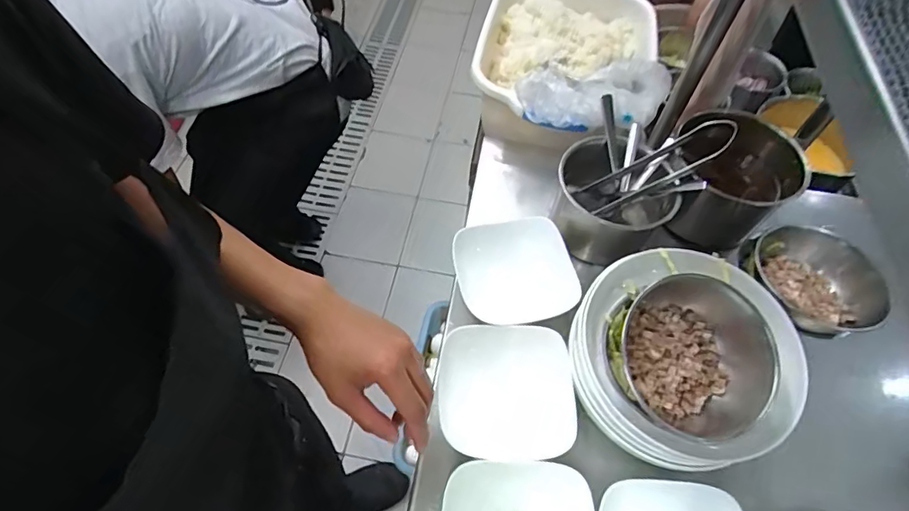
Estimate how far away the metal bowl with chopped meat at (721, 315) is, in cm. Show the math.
Endpoints: (710, 276), (710, 431)
Real span ≈ 14.9 cm
Span in the image = 431 − 276 = 155 px
Focal length ≈ 490 px
Distance from the camera = focal length × real span / span in the image = 490 × 14.9 / 155 = 47.1 cm
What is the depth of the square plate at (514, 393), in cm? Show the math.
Endpoints: (434, 396), (575, 396)
Real span ≈ 15.9 cm
Span in the image = 575 − 434 = 141 px
Distance from the camera = focal length × real span / span in the image = 490 × 15.9 / 141 = 55.3 cm
